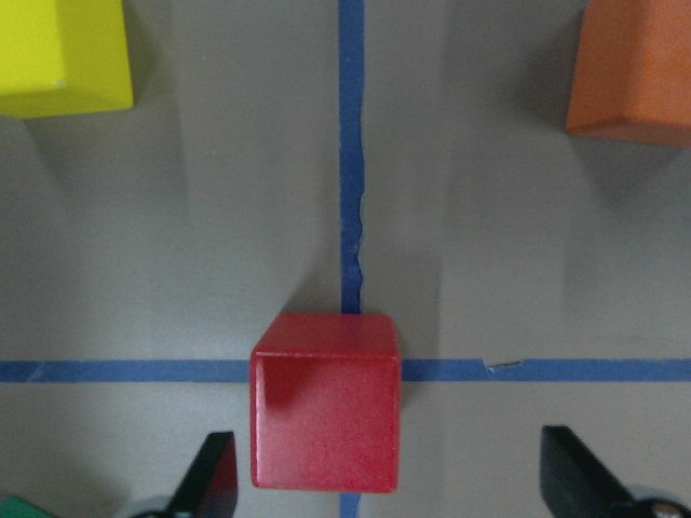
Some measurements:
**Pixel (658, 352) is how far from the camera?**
Roughly 21 cm

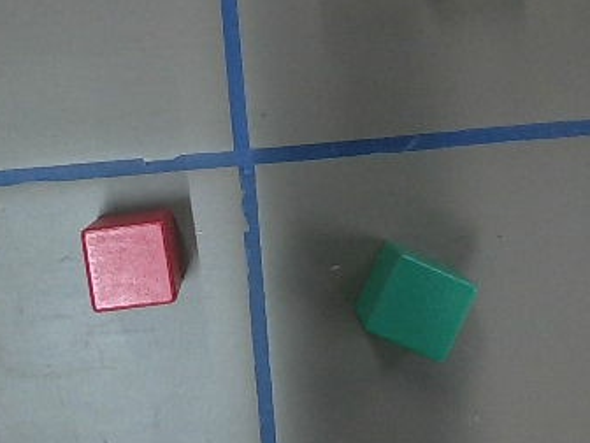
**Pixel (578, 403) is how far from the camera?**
Roughly 55 cm

